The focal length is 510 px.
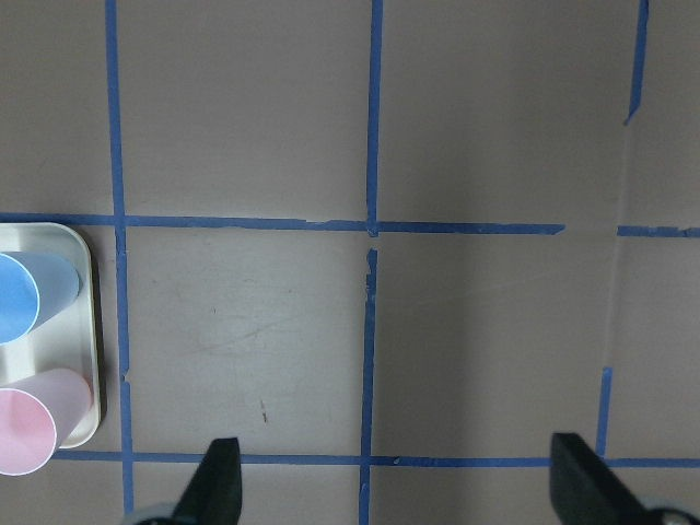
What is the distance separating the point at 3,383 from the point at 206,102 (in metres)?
0.341

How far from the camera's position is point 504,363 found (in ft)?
1.661

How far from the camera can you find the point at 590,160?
48.1 centimetres

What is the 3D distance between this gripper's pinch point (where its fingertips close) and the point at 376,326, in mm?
339

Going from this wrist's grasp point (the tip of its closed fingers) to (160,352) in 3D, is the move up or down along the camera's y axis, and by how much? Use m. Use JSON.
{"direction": "down", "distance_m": 0.029}

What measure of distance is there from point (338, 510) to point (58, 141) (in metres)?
0.454

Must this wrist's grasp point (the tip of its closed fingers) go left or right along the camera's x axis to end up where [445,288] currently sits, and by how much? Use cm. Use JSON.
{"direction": "right", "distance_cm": 7.8}

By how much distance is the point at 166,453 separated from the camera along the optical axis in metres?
0.514

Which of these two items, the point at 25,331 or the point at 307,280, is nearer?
the point at 25,331

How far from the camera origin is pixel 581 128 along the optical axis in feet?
1.563

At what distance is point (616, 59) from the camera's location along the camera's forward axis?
0.468 metres

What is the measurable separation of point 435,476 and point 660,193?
1.170 feet

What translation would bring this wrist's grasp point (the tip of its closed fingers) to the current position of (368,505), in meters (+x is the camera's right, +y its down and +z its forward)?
(0.003, 0.192, 0.364)

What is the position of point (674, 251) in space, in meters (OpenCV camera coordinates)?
(0.313, -0.013, 0.494)

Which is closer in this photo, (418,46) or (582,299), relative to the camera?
(418,46)

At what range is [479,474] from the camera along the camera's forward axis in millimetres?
522

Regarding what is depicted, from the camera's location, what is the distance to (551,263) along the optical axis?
1.618 feet

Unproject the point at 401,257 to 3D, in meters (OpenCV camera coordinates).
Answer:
(0.047, -0.007, 0.490)

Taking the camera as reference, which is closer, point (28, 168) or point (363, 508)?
point (28, 168)

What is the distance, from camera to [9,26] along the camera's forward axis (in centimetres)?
45.7

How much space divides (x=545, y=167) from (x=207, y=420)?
0.413 m

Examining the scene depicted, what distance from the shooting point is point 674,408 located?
0.516 m

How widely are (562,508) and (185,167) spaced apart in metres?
0.431

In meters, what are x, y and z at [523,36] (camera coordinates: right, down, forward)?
(0.156, -0.209, 0.464)

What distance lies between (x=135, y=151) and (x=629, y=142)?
0.465 metres

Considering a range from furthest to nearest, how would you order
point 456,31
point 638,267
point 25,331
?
point 638,267, point 456,31, point 25,331

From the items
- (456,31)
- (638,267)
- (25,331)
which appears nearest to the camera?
(25,331)
